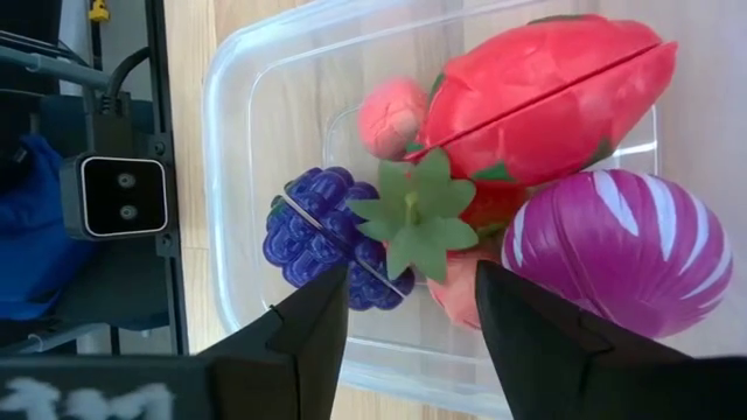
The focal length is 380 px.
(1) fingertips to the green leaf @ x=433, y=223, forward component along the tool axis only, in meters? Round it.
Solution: Estimated 0.01m.
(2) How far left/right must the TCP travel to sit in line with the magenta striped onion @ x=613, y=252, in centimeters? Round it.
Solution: 4cm right.
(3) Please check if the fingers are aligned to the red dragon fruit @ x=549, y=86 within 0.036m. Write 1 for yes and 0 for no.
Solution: 0
